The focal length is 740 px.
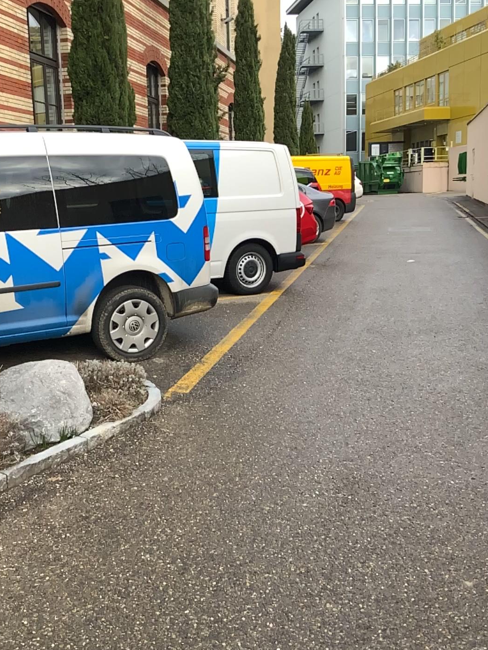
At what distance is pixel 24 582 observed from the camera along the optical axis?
110 inches

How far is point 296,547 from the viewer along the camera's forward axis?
3072 mm

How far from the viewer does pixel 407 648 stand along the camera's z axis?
2451 millimetres

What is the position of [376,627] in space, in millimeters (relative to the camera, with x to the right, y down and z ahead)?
(446, 1024, 2555)

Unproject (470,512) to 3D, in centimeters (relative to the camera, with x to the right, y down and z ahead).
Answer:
(100, 84, 337)

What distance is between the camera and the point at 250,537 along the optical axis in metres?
3.16

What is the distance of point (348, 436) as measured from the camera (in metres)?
4.26

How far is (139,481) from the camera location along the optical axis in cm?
371

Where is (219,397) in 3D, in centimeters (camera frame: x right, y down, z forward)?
(-16, 48, 492)

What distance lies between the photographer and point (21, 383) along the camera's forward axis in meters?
4.09

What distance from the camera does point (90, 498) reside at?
351 centimetres

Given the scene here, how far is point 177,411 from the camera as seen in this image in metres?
4.70

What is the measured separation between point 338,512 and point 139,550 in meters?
0.92
